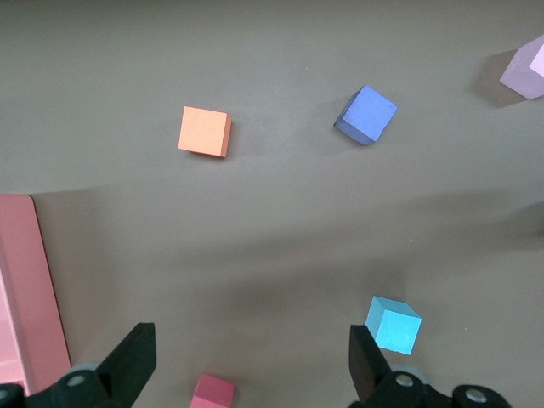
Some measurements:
To pick up the block at [369, 110], how wide is it across?
Answer: 0.062 metres
